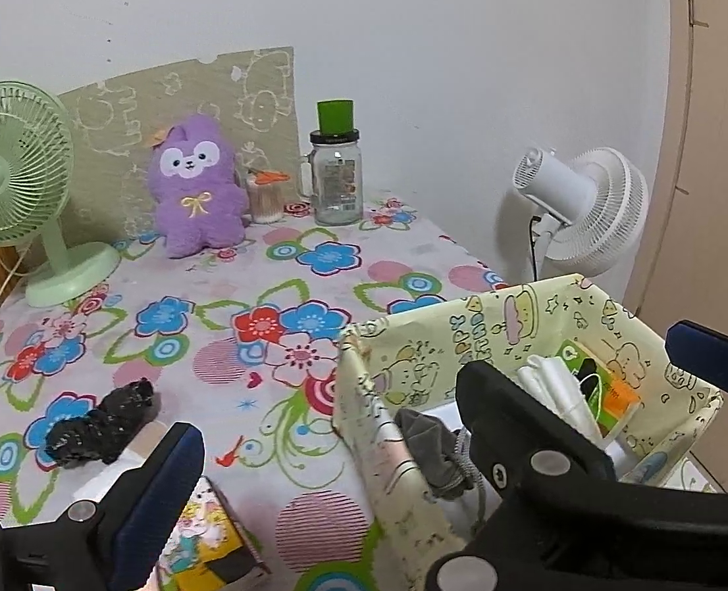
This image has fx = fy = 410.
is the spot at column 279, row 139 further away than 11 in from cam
yes

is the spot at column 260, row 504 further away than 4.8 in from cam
yes

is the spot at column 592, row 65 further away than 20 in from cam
yes

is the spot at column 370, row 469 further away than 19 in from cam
no

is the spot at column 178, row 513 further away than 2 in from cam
yes

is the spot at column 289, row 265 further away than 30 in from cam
no

